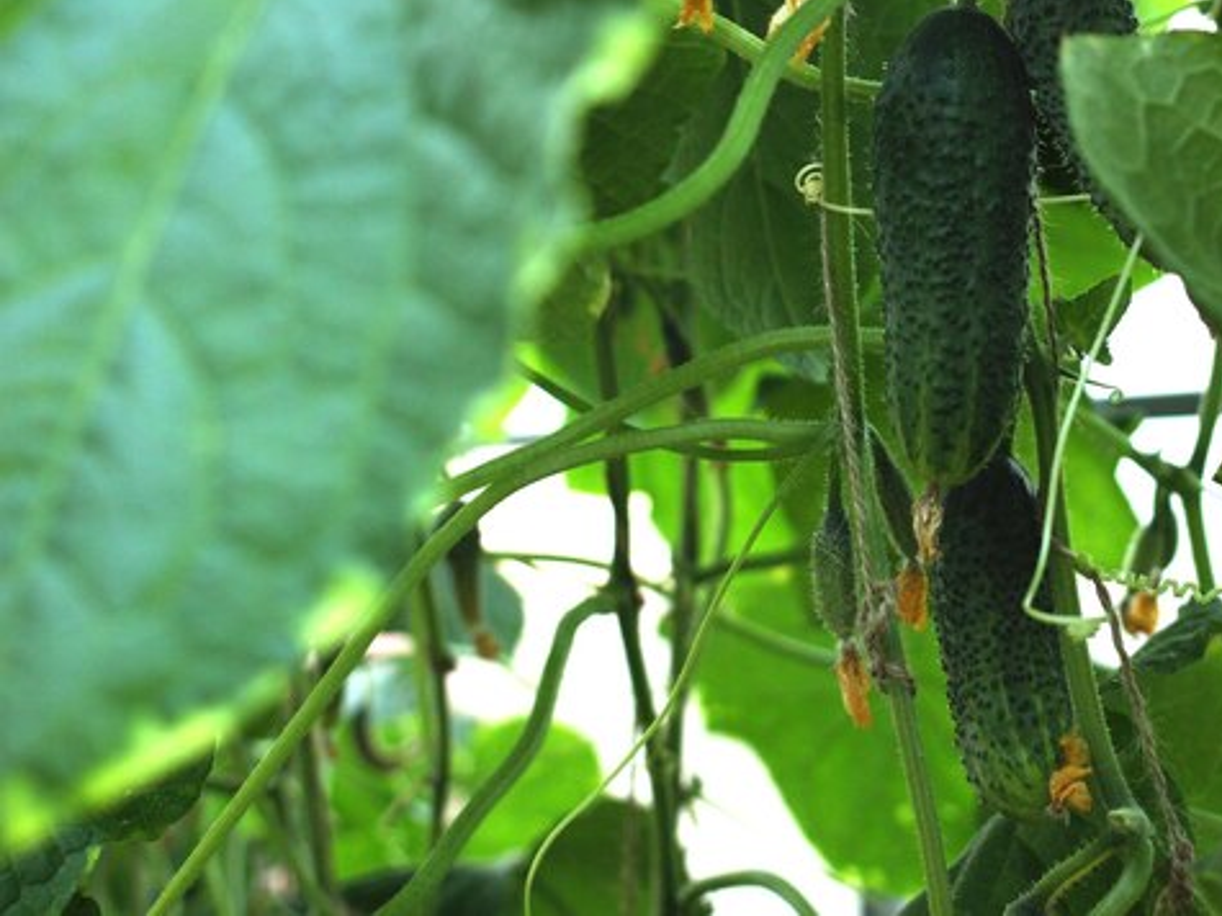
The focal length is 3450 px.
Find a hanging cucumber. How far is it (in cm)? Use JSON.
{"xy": [955, 240], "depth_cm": 79.1}
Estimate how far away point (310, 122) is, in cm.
59.3
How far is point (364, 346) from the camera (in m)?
0.58
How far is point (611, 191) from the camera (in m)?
1.04
